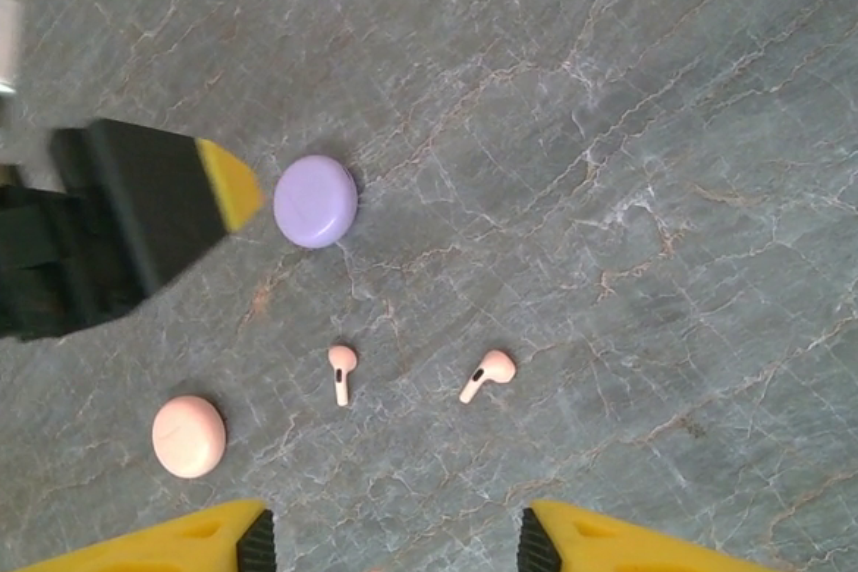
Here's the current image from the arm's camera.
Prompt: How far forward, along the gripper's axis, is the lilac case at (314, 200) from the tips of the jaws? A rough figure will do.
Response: 0.23 metres

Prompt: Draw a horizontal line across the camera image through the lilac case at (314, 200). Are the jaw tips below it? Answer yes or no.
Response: Yes

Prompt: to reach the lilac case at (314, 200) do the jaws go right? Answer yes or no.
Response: No

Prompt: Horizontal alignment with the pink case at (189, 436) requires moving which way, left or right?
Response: Left

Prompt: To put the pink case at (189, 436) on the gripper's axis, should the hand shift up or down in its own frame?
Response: Down

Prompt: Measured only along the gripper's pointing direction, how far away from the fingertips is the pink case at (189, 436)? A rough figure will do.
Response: 0.20 metres

